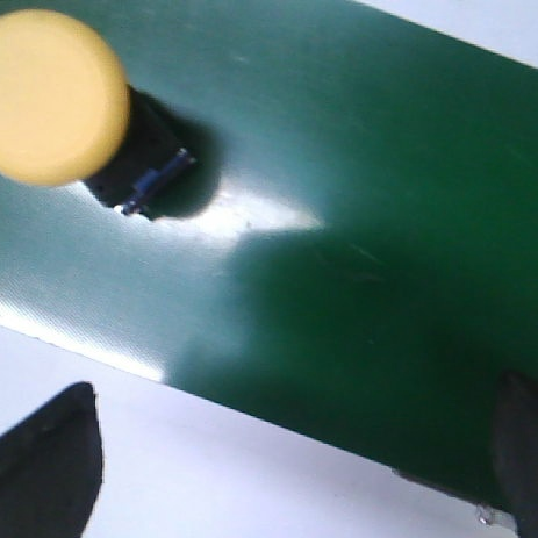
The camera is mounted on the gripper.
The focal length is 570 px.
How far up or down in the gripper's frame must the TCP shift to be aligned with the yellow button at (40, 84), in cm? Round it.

6 up

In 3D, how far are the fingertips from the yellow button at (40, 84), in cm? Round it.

10

